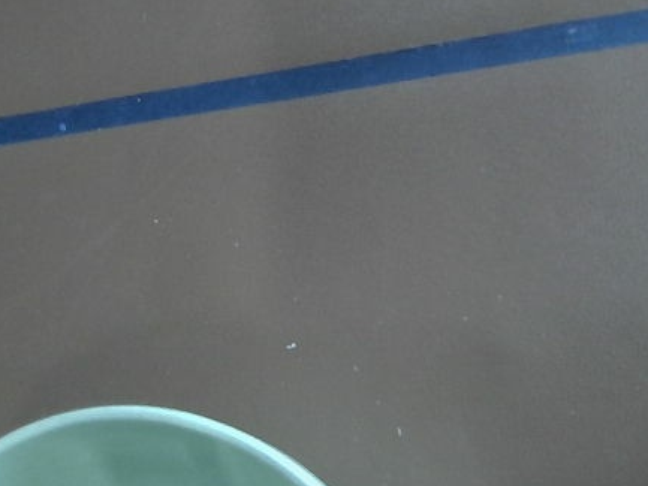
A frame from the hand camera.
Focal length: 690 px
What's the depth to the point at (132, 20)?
The camera is 235 mm from the point at (132, 20).

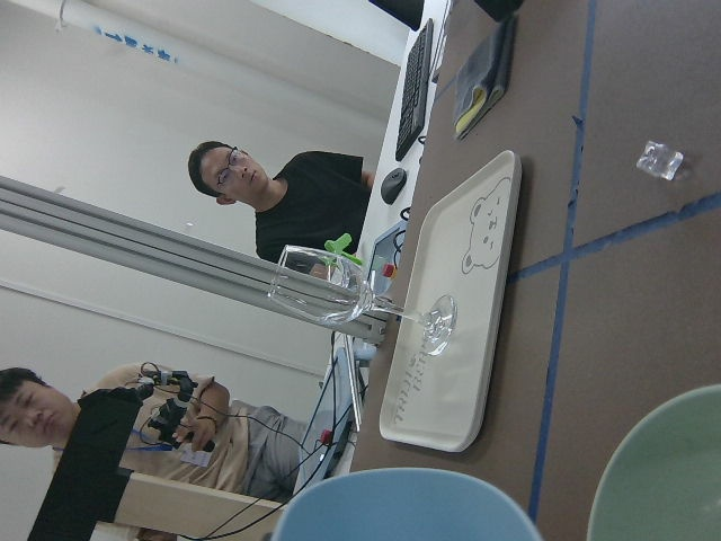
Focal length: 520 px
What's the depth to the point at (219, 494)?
The camera is 1241 mm from the point at (219, 494).

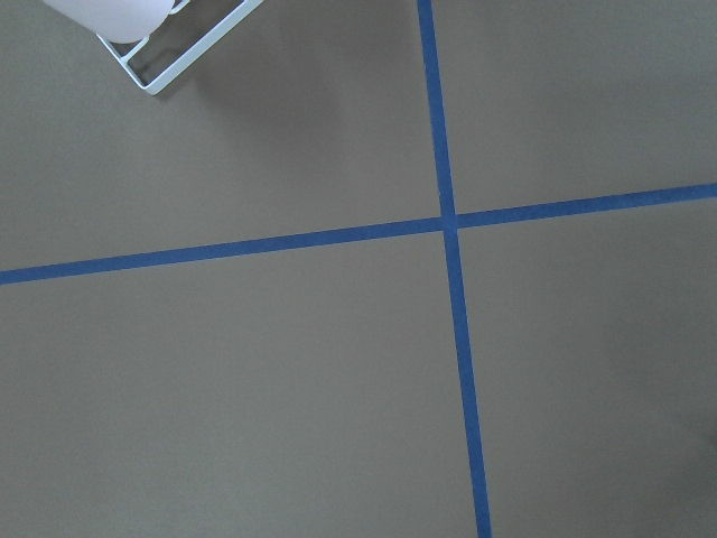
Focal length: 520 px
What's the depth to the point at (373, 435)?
The camera is 378 mm from the point at (373, 435).

